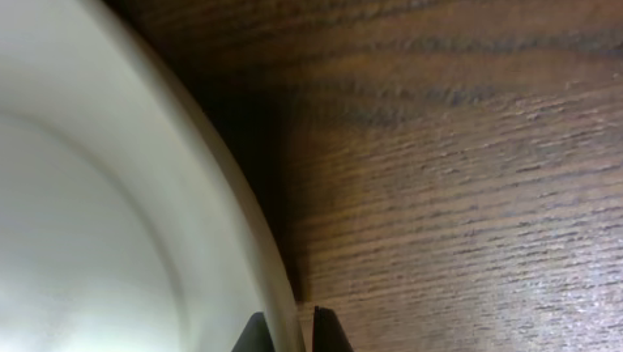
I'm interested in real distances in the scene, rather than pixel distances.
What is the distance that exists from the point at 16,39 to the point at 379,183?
90mm

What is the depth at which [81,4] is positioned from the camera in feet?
0.30

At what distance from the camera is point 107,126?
9.7 centimetres

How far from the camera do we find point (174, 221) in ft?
0.34

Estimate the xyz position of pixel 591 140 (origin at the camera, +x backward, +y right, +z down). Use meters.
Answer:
(-0.094, 0.059, -0.007)

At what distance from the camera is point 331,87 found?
0.313 ft

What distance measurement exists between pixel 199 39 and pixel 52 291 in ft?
0.26

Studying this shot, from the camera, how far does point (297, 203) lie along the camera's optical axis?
0.10 m

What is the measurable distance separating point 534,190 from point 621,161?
18 mm

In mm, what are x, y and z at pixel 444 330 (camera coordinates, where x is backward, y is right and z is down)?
(-107, 33, 38)

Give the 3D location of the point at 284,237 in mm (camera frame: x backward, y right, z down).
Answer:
(-105, -7, 15)

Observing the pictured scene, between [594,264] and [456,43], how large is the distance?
59 millimetres

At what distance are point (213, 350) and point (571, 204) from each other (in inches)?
3.65

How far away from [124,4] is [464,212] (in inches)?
3.62

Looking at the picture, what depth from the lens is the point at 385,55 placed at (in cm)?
9.3

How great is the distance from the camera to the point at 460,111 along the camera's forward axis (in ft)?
0.31

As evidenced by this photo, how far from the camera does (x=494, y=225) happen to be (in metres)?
0.10

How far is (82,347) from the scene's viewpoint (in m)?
0.12

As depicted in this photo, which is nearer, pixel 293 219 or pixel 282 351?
pixel 282 351

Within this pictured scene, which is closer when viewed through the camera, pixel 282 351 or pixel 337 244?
pixel 282 351
